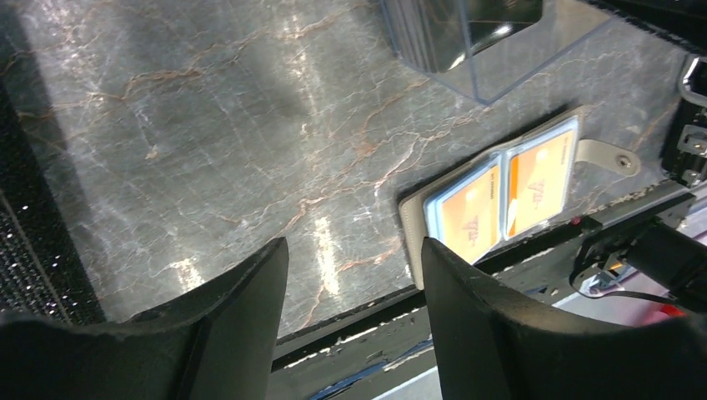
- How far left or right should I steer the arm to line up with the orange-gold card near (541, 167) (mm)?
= 138 right
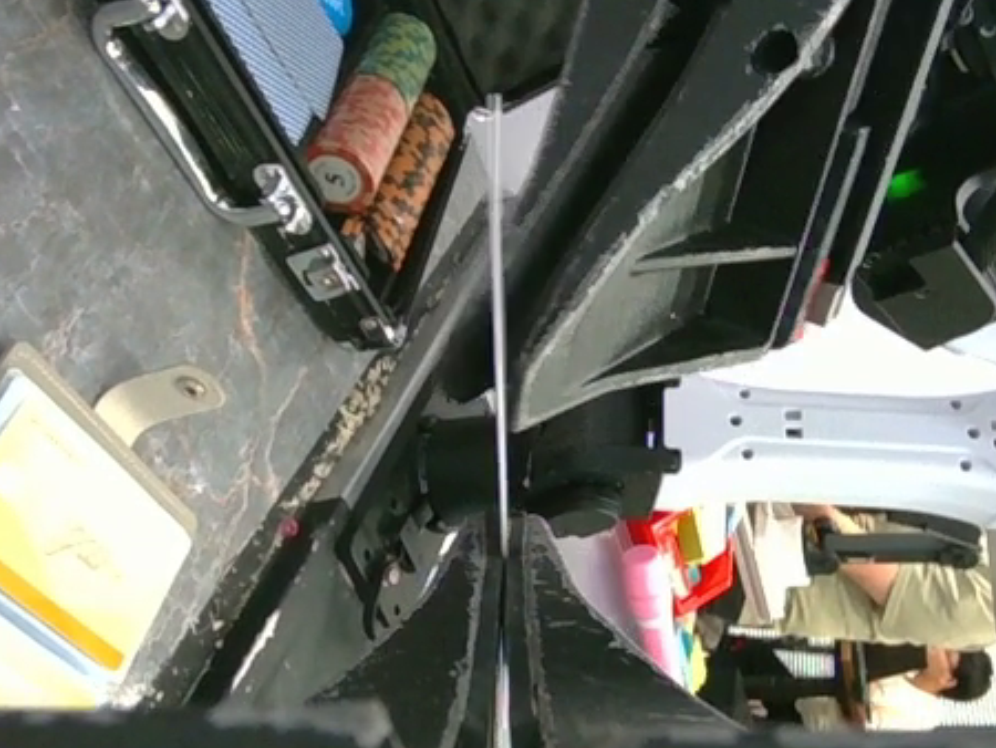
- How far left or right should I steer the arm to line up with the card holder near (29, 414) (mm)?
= 153 left
